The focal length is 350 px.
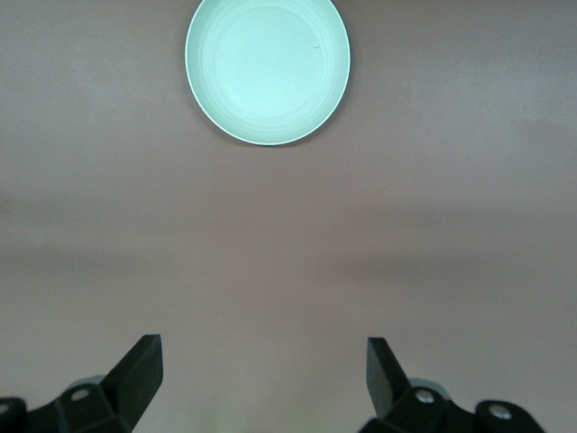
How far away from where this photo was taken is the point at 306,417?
0.644m

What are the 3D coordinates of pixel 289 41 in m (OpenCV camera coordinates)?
(-0.001, -0.249, 0.491)

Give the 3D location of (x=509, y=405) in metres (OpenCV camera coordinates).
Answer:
(0.062, 0.053, 0.098)

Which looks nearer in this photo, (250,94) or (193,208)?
(250,94)

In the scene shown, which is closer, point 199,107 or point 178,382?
point 199,107

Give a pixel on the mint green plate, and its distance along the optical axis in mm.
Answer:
(267,70), 499 mm

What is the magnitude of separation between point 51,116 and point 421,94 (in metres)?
0.547

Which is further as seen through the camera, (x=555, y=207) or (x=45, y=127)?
(x=555, y=207)

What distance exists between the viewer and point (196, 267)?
0.570 m

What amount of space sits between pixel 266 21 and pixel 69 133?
332 mm

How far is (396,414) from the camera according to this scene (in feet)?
0.319

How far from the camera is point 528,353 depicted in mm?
616

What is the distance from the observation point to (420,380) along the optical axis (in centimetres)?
62.2

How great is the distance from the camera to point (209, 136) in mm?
522

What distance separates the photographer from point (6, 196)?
53.7 centimetres

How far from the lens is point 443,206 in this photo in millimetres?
553

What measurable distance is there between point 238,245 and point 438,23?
0.442m

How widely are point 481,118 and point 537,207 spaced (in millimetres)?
174
